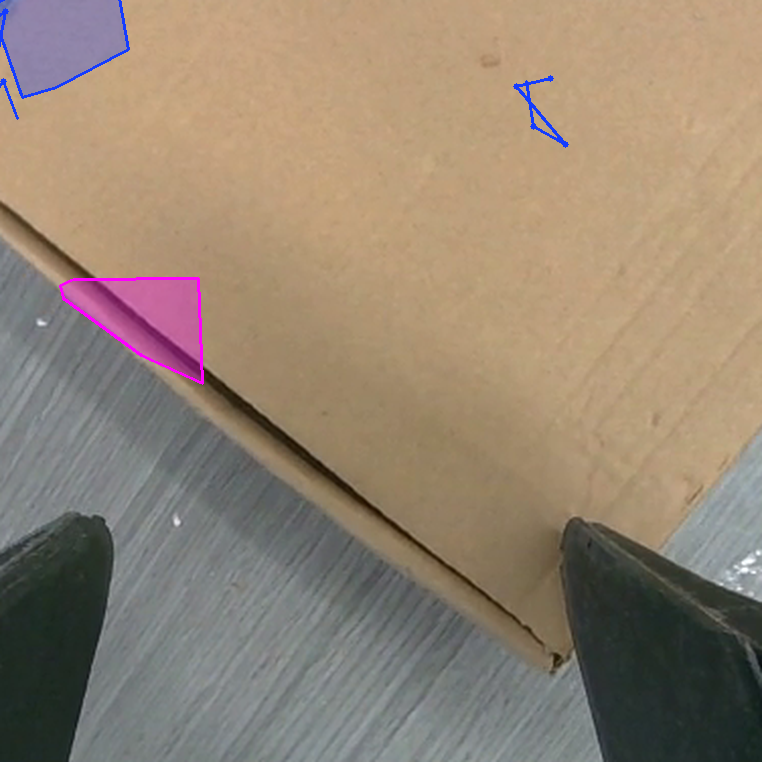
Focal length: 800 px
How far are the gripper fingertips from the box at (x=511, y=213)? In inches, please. About 2.8in
